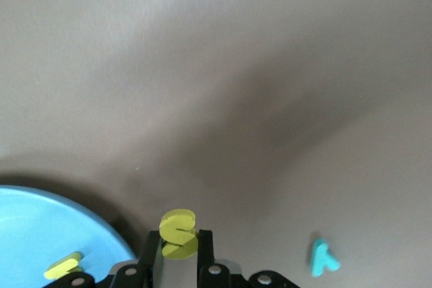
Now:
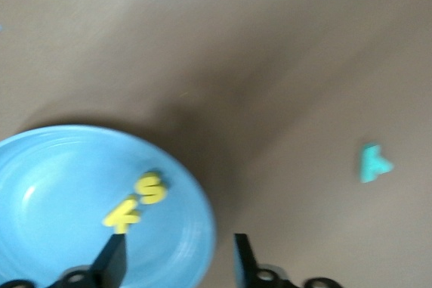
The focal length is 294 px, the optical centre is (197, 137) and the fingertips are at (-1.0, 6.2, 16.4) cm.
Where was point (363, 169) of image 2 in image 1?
[315, 263]
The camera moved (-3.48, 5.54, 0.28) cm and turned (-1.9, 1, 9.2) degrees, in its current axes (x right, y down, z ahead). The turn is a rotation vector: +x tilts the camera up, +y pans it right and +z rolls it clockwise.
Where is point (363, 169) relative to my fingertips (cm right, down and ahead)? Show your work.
Match in image 1: (315, 263)
Lens distortion: small
Corrected for the turn = (315, 263) rotated by (1.9, -1, -9.2) degrees = (325, 231)
Disparity in y = 231 - 169 = 62 px
Pixels from centre = 231 - 137 = 94 px
Depth = (focal length × move down - pixels from centre × move ahead) / disparity = (294 × 5.54 - 94 × 0.28) / 62 = (1628.76 - 26.32) / 62 = 1602.44 / 62 = 25.8 cm
Right of the camera ≈ 14.7 cm
Down from the camera ≈ 2.9 cm
From the fingertips = (right, down, depth) - fingertips = (14.7, 2.9, 25.8) - (-1.0, 6.2, 16.4) = (15.7, -3.3, 9.4) cm
If I closed now, would that point be between the fingertips? no
